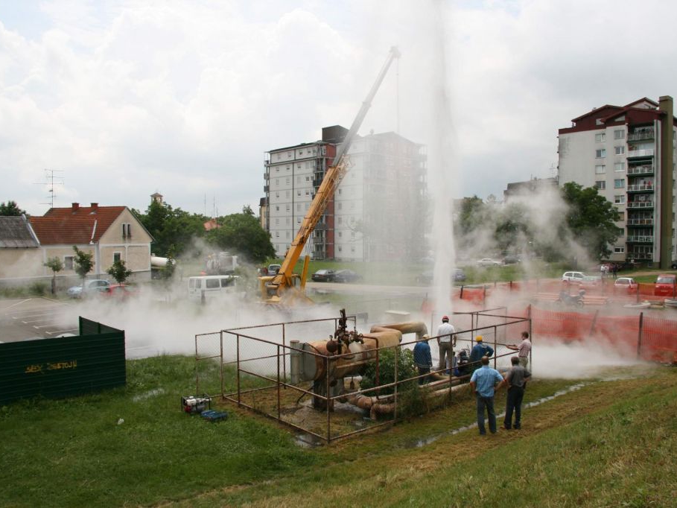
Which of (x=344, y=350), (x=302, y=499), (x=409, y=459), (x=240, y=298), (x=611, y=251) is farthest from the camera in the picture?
(x=611, y=251)

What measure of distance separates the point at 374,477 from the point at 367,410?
3664 millimetres

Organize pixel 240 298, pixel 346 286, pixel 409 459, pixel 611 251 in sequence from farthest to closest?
pixel 611 251 → pixel 346 286 → pixel 240 298 → pixel 409 459

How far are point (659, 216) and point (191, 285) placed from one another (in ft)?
185

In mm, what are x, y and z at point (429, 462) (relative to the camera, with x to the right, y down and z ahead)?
(1606, 3688, 9246)

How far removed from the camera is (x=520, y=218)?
44366 millimetres

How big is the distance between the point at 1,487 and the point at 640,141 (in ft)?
232

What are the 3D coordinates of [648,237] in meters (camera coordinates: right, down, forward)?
(37.33, -1.92, 62.48)

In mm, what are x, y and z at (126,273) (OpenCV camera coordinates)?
(-15221, 1425, 38245)

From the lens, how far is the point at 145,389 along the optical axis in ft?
46.8

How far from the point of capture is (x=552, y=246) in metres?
51.0

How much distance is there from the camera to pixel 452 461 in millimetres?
9174

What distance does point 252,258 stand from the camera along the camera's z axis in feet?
186

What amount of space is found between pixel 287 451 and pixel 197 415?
3.08 m

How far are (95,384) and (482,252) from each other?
38063 millimetres

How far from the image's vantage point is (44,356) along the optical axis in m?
13.2

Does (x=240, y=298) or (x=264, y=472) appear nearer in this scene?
(x=264, y=472)

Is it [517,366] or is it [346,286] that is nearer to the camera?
[517,366]

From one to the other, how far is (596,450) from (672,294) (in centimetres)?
2913

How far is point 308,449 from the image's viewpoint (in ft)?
33.6

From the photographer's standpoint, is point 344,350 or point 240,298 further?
point 240,298

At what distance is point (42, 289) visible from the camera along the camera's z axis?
4175cm

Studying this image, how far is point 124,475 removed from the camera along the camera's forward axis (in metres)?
8.92
